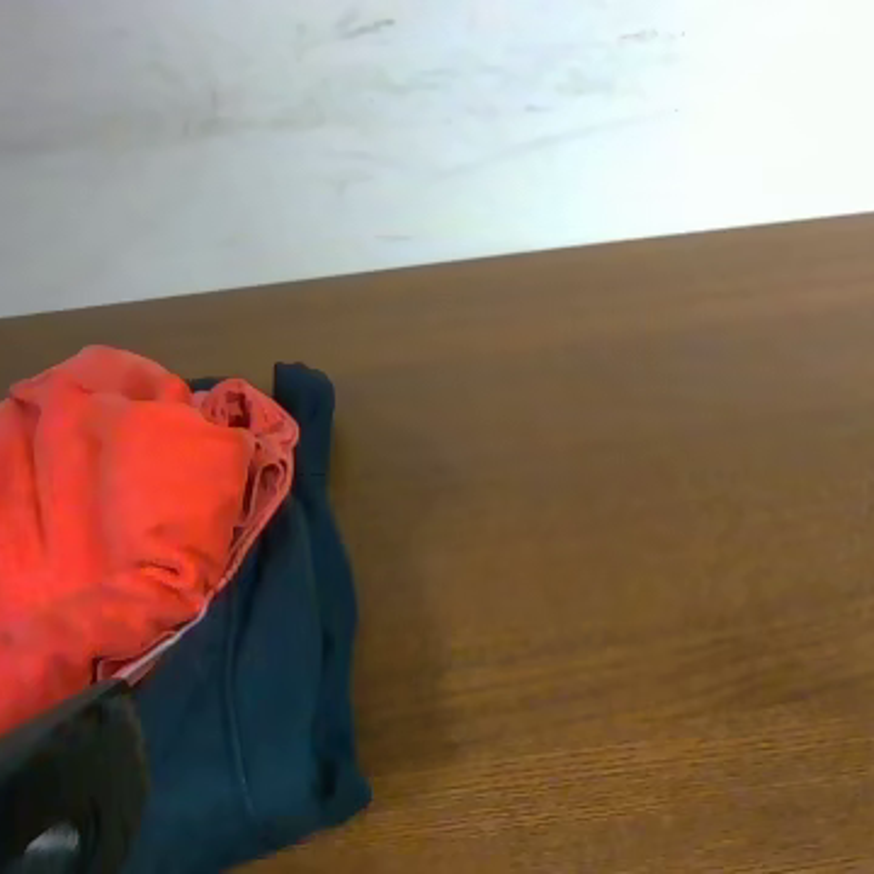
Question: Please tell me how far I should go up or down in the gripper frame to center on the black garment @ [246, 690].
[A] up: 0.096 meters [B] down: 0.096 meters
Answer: B

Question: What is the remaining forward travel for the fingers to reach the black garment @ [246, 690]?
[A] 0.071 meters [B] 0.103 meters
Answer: B

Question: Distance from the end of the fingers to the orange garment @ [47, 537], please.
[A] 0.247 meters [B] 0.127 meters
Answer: A

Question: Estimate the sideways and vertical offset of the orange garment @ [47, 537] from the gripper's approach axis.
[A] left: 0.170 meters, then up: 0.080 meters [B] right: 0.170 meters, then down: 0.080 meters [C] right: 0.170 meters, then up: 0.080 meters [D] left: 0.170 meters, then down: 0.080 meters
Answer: D

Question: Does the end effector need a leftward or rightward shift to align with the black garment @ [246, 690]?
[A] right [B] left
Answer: B

